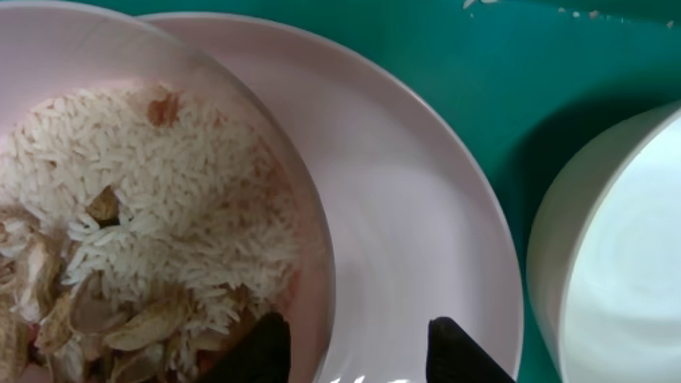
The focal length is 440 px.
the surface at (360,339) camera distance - 15.6 cm.
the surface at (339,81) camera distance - 13.8 cm.
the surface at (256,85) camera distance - 13.9 cm.
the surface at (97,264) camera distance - 12.8 cm.
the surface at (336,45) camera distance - 13.3 cm.
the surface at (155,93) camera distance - 12.4 cm.
